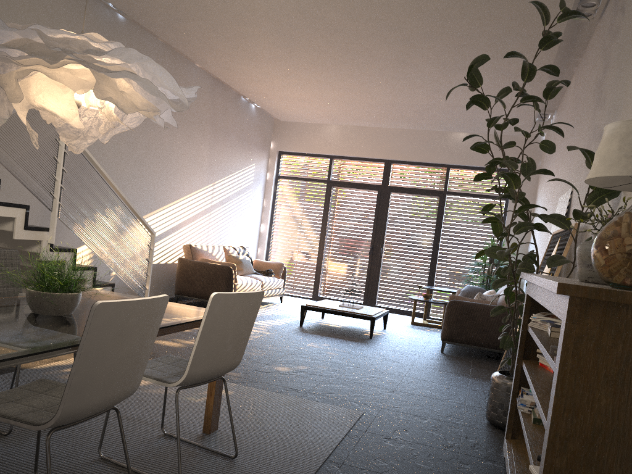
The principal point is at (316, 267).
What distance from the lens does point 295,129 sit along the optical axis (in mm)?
10947

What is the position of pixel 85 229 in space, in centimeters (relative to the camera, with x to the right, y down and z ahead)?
(-210, -34, 498)

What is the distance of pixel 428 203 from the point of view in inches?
408

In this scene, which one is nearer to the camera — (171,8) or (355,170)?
(171,8)

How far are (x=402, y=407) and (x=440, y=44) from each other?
3824 mm

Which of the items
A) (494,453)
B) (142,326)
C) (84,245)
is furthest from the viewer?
(84,245)

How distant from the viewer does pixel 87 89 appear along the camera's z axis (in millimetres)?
2307

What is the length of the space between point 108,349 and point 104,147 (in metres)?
5.17

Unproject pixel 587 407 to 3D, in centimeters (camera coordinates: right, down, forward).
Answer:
(89, 46, 180)

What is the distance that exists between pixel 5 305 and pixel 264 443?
1.54 meters

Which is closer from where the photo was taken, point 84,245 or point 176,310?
point 176,310

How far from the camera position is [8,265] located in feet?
10.8

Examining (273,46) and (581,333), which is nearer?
(581,333)

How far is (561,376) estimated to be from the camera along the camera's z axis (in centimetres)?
182

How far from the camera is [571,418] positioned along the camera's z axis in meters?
1.81

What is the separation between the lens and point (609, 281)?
195 cm

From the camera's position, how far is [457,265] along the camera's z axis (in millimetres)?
10212

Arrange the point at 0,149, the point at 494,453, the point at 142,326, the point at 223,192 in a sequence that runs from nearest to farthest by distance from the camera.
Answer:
the point at 142,326 < the point at 494,453 < the point at 0,149 < the point at 223,192

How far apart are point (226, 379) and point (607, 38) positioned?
4.15 metres

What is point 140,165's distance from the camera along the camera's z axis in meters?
7.15

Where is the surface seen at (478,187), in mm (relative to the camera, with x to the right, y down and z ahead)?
(2991, -1461, 10090)

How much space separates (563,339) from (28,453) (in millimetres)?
2448

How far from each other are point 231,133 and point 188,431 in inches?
279
